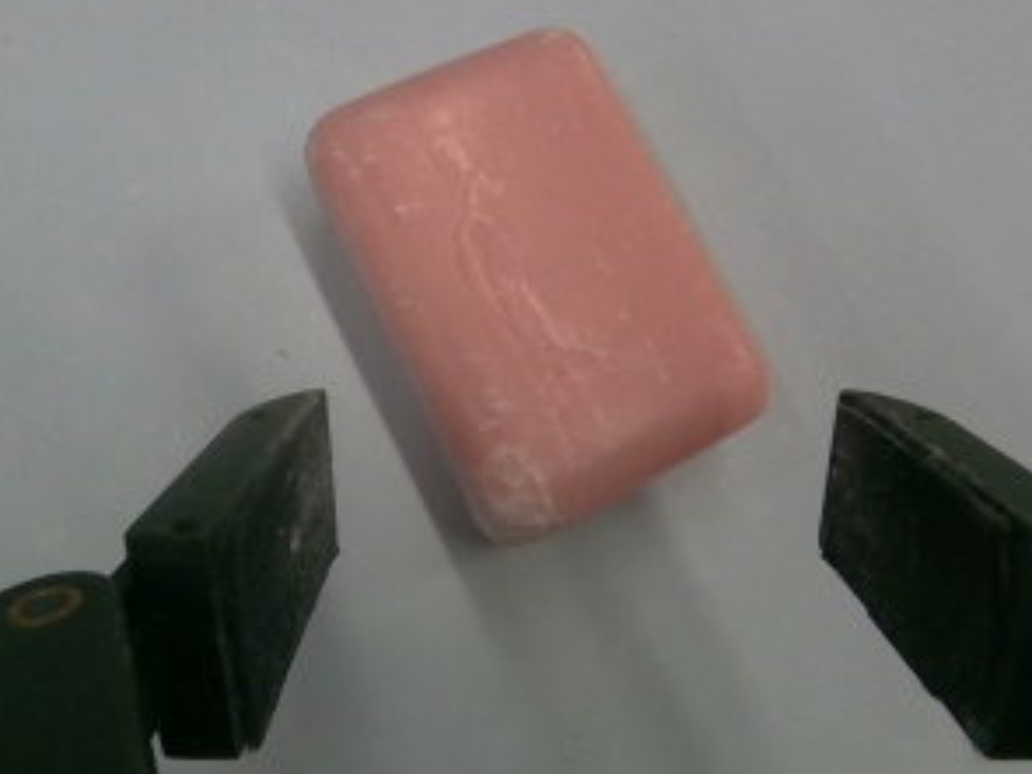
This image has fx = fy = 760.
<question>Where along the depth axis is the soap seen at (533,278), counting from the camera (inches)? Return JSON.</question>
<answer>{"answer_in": 4.6}</answer>
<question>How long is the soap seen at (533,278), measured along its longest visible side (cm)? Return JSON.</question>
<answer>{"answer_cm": 7.3}</answer>
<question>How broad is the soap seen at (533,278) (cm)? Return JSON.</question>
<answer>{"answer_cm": 5.0}</answer>
